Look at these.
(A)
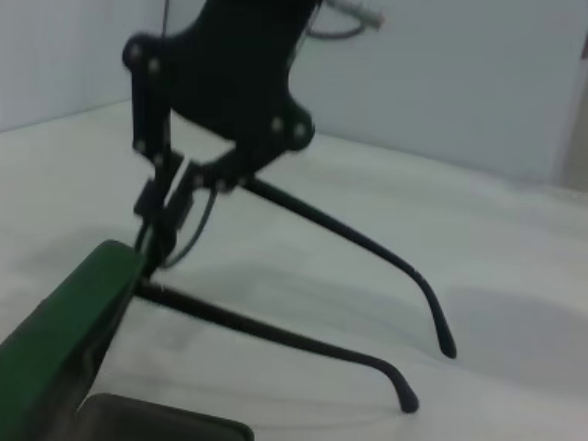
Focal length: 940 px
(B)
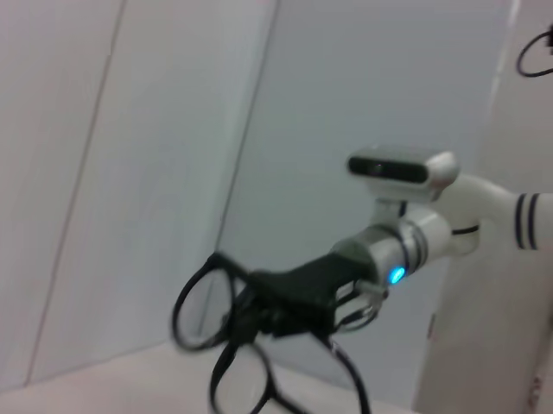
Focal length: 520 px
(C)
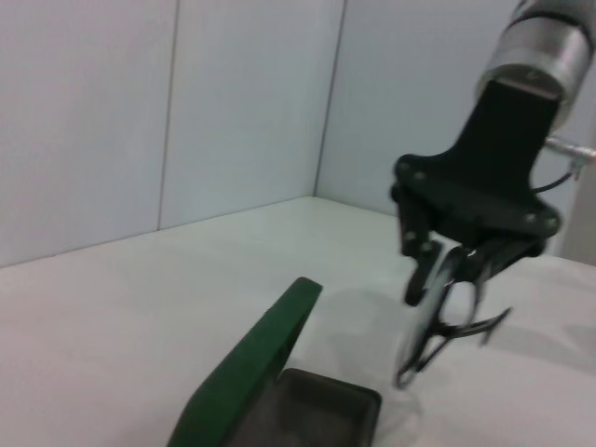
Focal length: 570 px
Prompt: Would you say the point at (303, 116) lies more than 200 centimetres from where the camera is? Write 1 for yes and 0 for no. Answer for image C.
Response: 0

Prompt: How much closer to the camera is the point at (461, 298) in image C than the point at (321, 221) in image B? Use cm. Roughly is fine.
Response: 30 centimetres

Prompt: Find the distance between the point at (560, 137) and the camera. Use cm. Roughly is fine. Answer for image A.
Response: around 85 centimetres

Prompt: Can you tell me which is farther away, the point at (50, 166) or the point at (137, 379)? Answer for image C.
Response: the point at (50, 166)

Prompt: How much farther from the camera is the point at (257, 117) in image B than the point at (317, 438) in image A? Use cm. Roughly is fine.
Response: 55 centimetres

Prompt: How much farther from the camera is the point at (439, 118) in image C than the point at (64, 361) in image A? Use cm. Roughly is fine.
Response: 60 centimetres

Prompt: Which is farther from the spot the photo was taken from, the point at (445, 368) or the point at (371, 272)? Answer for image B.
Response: the point at (445, 368)

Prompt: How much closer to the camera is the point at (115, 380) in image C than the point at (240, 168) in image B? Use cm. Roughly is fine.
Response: 58 centimetres

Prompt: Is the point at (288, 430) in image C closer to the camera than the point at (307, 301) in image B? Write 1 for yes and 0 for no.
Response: 1

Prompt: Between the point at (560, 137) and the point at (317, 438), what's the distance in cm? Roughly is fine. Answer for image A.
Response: around 54 centimetres

